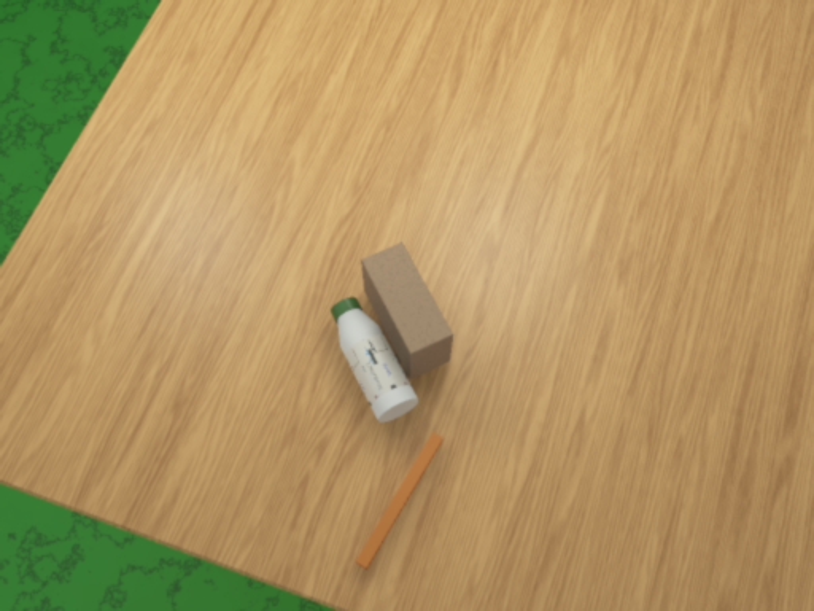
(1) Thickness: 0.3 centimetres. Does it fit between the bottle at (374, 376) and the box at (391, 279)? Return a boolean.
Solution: True
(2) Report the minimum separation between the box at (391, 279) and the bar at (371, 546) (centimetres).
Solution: 6.1 centimetres
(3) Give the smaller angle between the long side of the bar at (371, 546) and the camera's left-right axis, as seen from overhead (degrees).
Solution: 59°
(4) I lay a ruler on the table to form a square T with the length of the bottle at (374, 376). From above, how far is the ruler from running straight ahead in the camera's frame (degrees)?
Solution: 63°
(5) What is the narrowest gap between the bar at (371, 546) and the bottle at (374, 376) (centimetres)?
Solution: 3.1 centimetres
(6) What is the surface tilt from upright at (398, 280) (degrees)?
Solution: 90°
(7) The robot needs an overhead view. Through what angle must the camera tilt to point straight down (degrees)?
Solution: 24°
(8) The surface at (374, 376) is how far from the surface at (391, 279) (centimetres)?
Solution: 9.4 centimetres
